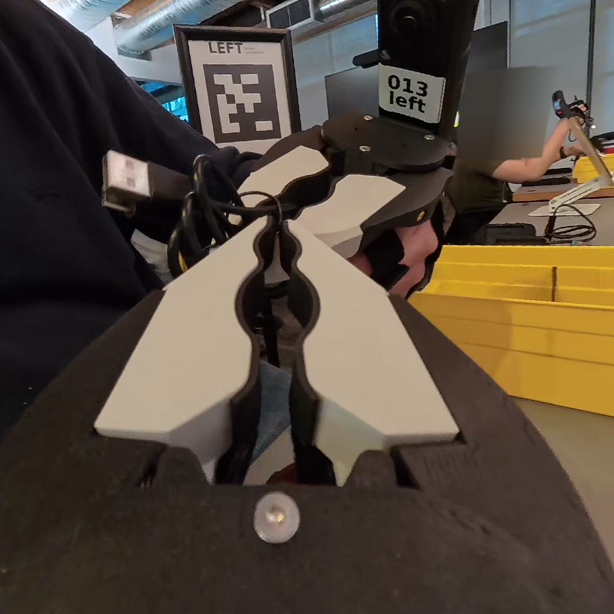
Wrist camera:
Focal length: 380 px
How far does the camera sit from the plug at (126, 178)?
Roughly 10.4 cm.
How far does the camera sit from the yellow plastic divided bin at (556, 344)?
Roughly 34.8 cm.
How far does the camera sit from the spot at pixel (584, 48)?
Roughly 376.6 cm.
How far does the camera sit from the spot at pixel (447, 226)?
Roughly 214.9 cm.
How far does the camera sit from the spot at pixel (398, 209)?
Roughly 17.1 cm.
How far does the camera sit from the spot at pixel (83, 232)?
Roughly 29.1 cm.
